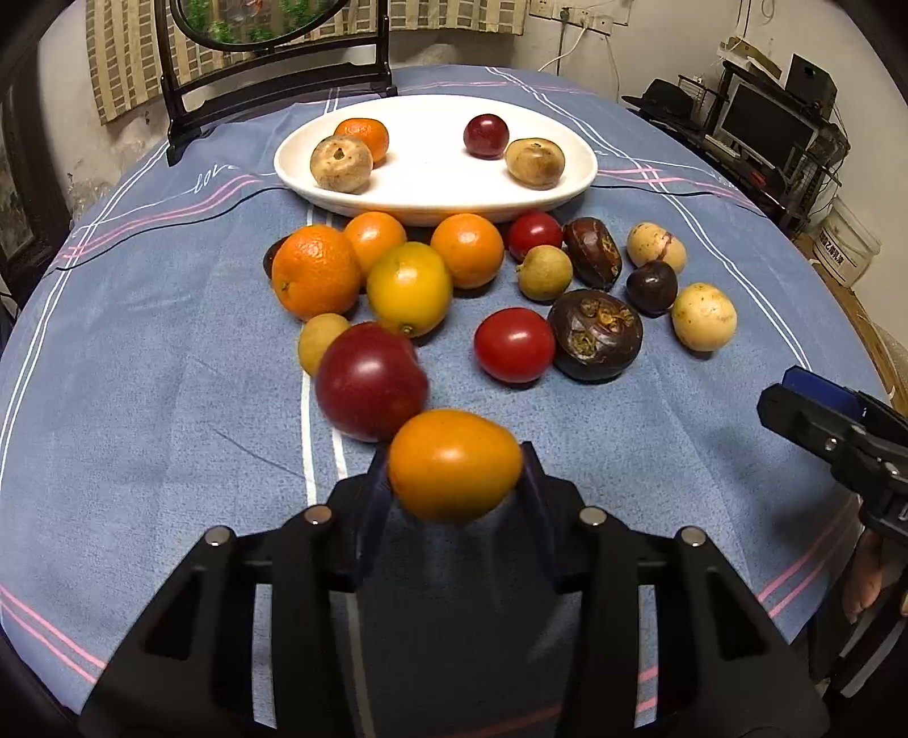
<question>If you stood where the camera is, facing the same way, which way, left or right, would you turn your head to look straight at the small orange at pixel (316, 277)?
a. left
b. right</question>
<answer>a</answer>
<question>If the image is turned a quarter turn clockwise, does the small orange at pixel (316, 277) end up higher or lower than the orange-yellow fruit at pixel (455, 465)?
a. higher
b. lower</question>
<answer>a</answer>
<question>If a cord tied at the lens exactly reached the orange-yellow fruit at pixel (455, 465), would it be too short for the small orange at pixel (316, 277)?
a. no
b. yes</question>
<answer>b</answer>
